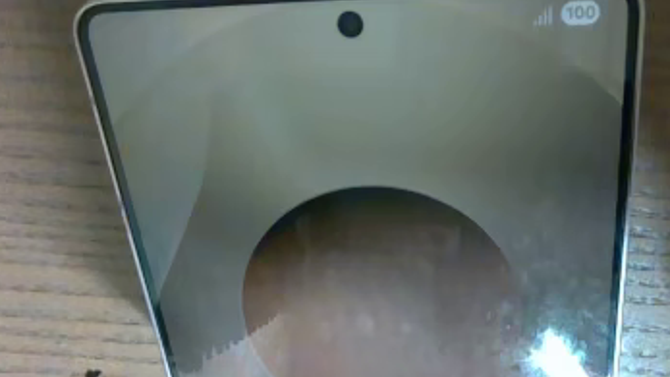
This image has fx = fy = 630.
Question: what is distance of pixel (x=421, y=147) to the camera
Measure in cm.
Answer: Somewhere near 9.4 centimeters.

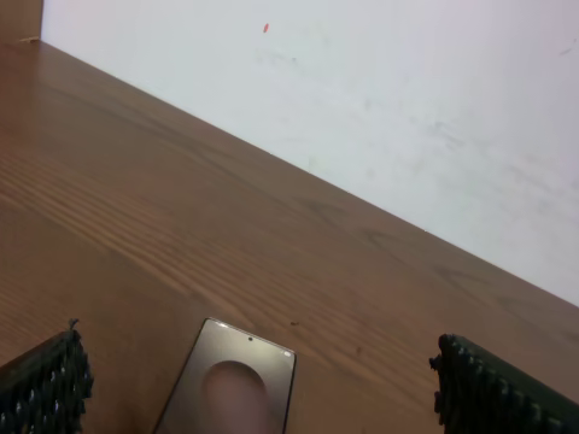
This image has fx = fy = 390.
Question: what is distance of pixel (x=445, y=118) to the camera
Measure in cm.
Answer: Somewhere near 55.5 centimeters.

